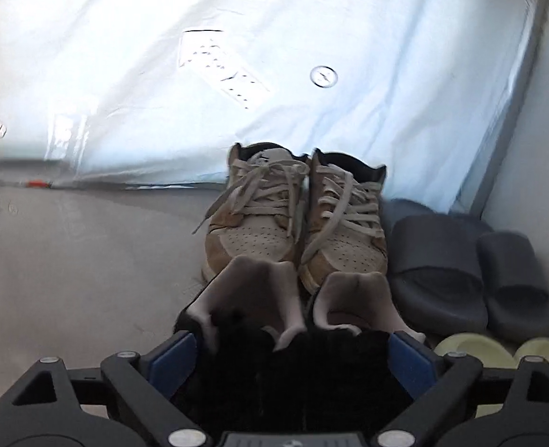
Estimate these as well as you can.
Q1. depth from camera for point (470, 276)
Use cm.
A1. 30.6 centimeters.

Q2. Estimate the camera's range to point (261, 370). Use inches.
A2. 5.2 inches.

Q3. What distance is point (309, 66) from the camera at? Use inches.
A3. 15.8 inches.

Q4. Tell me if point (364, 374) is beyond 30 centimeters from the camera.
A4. No.

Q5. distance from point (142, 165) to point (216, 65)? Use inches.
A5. 6.7 inches.

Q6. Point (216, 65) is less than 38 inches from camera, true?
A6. Yes.

